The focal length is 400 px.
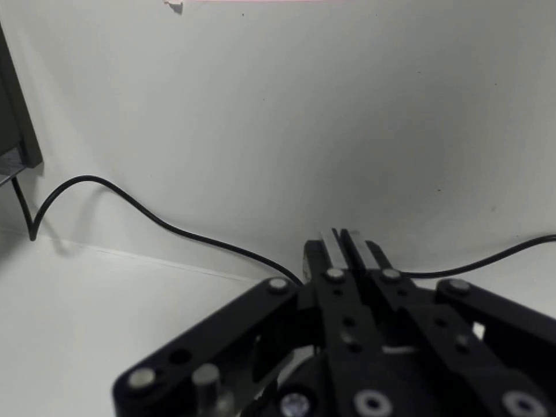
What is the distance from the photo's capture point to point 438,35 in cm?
34.4

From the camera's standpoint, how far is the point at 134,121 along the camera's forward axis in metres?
0.45

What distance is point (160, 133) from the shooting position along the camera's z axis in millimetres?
450

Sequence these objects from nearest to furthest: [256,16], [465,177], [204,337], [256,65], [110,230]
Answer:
[204,337]
[256,16]
[256,65]
[465,177]
[110,230]

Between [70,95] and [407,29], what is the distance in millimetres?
362

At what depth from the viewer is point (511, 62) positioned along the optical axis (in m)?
0.35

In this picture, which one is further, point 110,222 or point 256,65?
point 110,222

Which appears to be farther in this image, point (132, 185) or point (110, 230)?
point (110, 230)

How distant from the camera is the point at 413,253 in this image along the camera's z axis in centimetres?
47.8

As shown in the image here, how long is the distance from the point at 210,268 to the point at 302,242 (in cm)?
14.9

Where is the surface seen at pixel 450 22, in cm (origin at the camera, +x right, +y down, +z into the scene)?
(14.4, -15.5, 33.7)

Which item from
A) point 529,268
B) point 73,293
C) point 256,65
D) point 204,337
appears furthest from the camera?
point 73,293

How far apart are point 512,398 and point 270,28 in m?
0.36

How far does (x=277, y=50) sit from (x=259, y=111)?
2.54 inches

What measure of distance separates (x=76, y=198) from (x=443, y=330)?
54.5 cm

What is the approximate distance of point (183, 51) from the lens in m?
0.39

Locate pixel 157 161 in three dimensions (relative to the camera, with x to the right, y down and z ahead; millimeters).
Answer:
(-146, -56, 474)

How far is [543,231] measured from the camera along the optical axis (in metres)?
0.43

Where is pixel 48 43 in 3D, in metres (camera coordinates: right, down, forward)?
(-0.245, -0.176, 0.412)

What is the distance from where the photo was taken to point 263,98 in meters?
0.40

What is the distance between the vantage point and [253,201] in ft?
1.57

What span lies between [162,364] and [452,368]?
0.199 feet

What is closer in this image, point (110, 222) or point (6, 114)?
point (6, 114)
